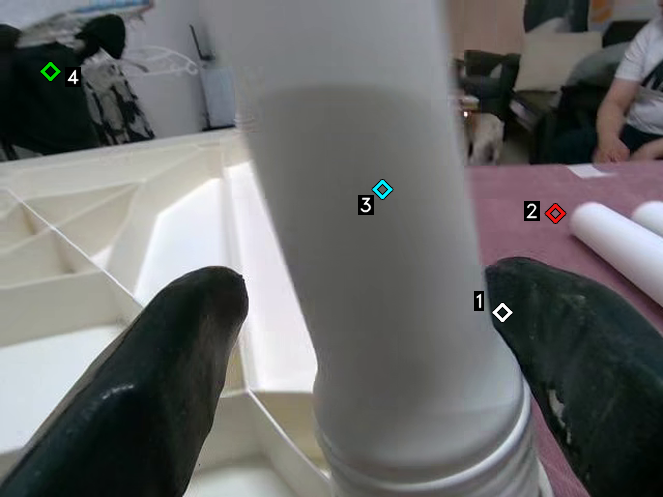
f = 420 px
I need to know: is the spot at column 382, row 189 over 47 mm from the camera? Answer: Yes
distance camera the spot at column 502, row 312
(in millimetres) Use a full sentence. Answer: Seen from the camera, the spot at column 502, row 312 lies at a depth of 81 mm.
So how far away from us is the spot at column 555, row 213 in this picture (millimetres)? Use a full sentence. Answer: Measured from the camera, the spot at column 555, row 213 is 351 mm away.
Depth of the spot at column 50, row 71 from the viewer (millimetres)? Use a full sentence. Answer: The estimated depth of the spot at column 50, row 71 from the camera is 851 mm.
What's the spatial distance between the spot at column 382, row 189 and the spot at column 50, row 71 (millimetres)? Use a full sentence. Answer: distance from the spot at column 382, row 189 to the spot at column 50, row 71 is roughly 1043 mm
